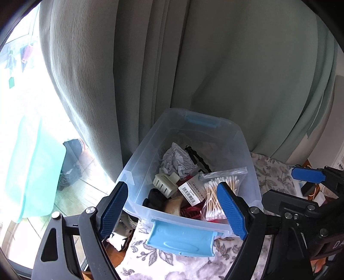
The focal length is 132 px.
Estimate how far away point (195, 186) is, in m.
0.219
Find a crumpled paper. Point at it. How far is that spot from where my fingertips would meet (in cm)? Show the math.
Where the fingertips would meet: at (170, 180), depth ~ 13.1 cm
Crumpled paper: at (177, 159), depth ~ 28.1 cm
Forward = object depth - fingertip depth = 28.1 - 13.1 = 15.0 cm
Right of the fingertips ~ 1.3 cm
Down from the fingertips ~ -0.6 cm
Distance = sqrt(forward**2 + right**2 + down**2) = sqrt(15.0**2 + 1.3**2 + (-0.6)**2) = 15.1 cm
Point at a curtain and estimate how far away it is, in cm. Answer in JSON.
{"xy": [193, 64], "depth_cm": 28.6}
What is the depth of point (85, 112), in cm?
11.6
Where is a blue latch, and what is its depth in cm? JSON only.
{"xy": [182, 239], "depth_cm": 13.2}
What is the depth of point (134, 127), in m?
0.238
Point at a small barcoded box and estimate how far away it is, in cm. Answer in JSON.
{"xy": [192, 191], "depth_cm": 21.1}
